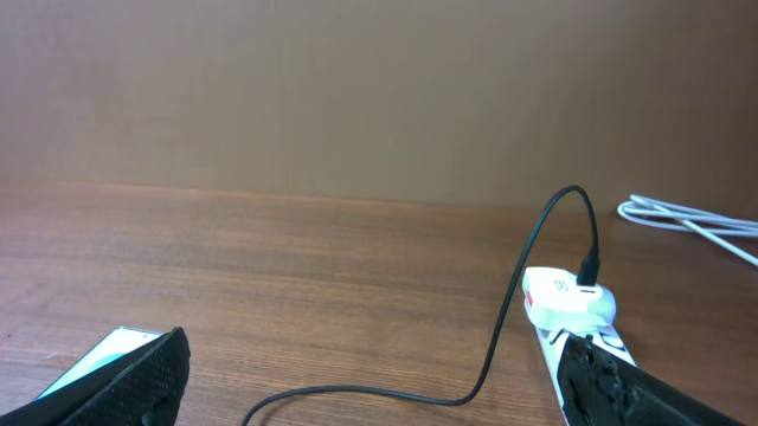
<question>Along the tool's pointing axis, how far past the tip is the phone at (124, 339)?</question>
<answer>18.7 centimetres forward.</answer>
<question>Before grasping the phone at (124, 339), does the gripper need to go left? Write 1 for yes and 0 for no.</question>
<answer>1</answer>
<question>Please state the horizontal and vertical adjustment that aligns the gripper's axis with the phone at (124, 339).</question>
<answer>22.3 centimetres left, 17.2 centimetres down.</answer>
